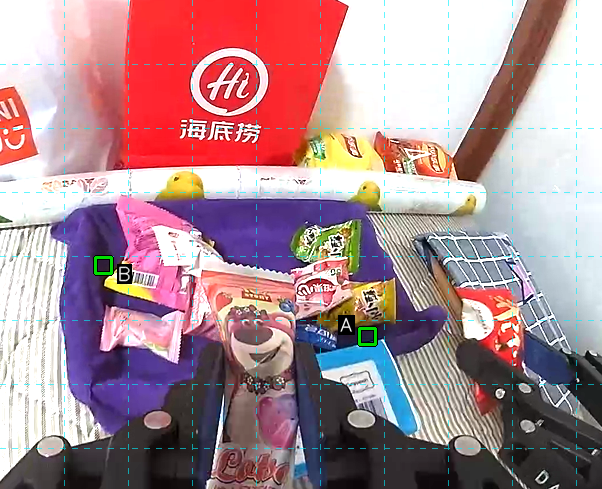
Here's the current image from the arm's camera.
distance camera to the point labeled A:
355 mm
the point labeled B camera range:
297 mm
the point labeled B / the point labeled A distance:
274 mm
